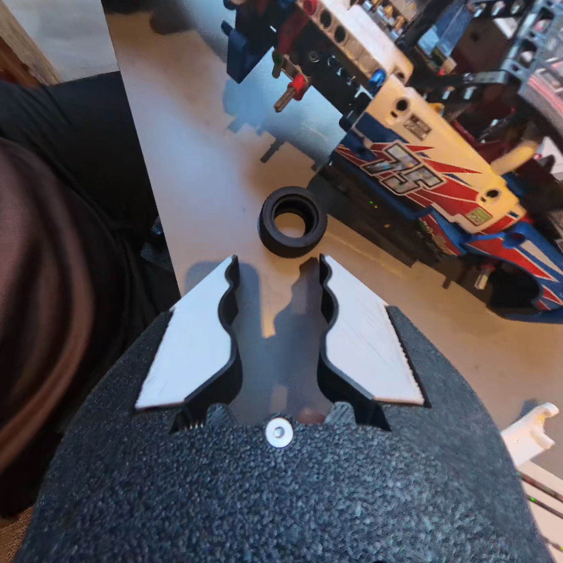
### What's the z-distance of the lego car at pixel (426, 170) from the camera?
11.4 centimetres.

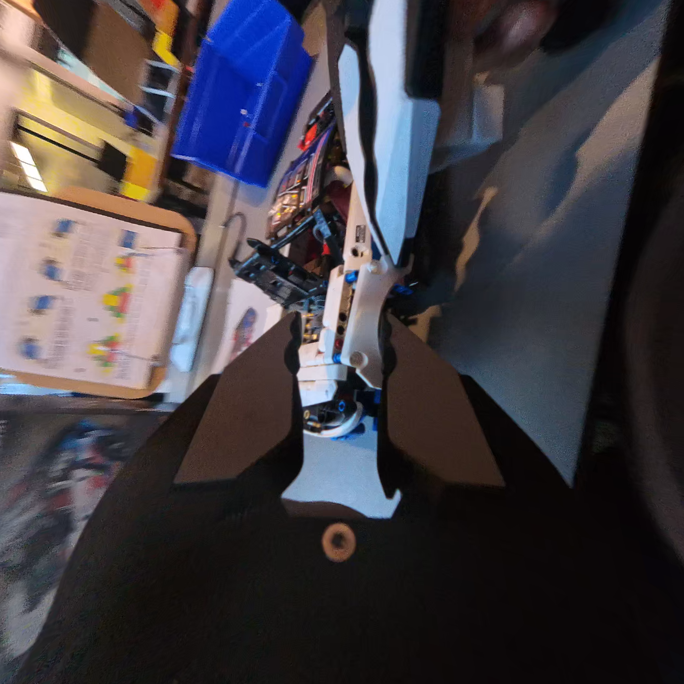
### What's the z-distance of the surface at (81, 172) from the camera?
461.4 centimetres.

